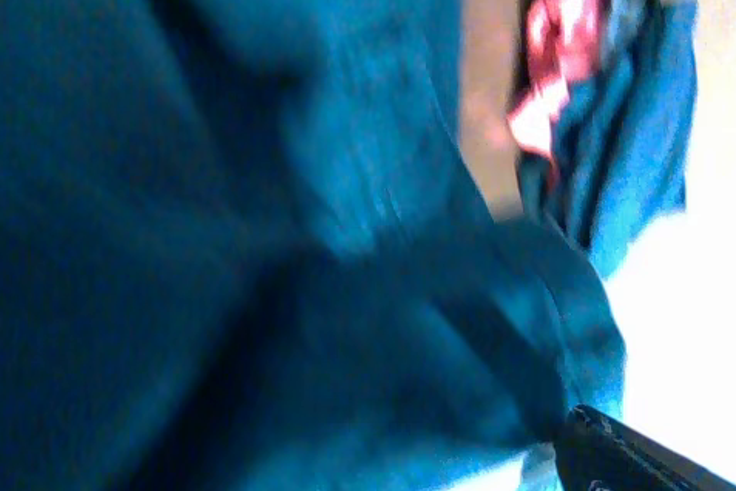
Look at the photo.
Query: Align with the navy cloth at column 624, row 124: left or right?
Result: Right
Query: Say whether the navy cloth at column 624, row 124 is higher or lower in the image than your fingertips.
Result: Higher
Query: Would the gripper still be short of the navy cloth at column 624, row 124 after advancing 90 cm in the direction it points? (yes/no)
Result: No
